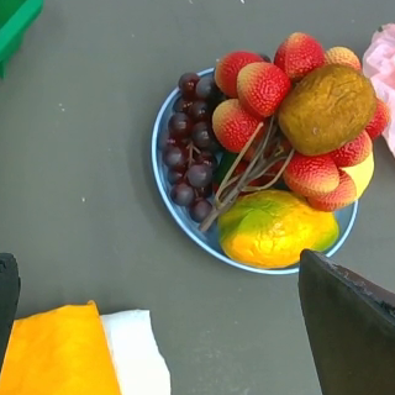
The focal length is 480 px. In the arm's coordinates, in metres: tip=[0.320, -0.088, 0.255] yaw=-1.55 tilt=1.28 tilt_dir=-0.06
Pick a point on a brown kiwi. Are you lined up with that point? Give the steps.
Brown kiwi: at (326, 109)
Spot straight below the gripper: (80, 338)
Error right in the image ≈ 0.140 m
Error up in the image ≈ 0.139 m
Image right, in the arm's axes = (cos(yaw), sin(yaw)) = (cos(-1.55), sin(-1.55)) = (0.021, -1.000)
Image up, in the arm's axes = (-sin(yaw), cos(yaw)) = (1.000, 0.021)
Move = error right · image right + error up · image up = 0.140 · (0.021, -1.000) + 0.139 · (1.000, 0.021) = (0.142, -0.137) m
Target = tip + move = (0.320, -0.088) + (0.142, -0.137) = (0.462, -0.225) m
Distance to move = √(0.142² + (-0.137)²) = 0.197 m
Lined up (within 0.02 m)? 0.197 ≥ 0.02, so no
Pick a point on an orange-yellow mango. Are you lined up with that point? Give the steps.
Orange-yellow mango: at (277, 229)
Spot straight below the gripper: (80, 338)
Error right in the image ≈ 0.139 m
Error up in the image ≈ 0.082 m
Image right, in the arm's axes = (cos(yaw), sin(yaw)) = (cos(-1.55), sin(-1.55)) = (0.021, -1.000)
Image up, in the arm's axes = (-sin(yaw), cos(yaw)) = (1.000, 0.021)
Move = error right · image right + error up · image up = 0.139 · (0.021, -1.000) + 0.082 · (1.000, 0.021) = (0.085, -0.137) m
Target = tip + move = (0.320, -0.088) + (0.085, -0.137) = (0.405, -0.225) m
Distance to move = √(0.085² + (-0.137)²) = 0.161 m
Lined up (within 0.02 m)? 0.161 ≥ 0.02, so no
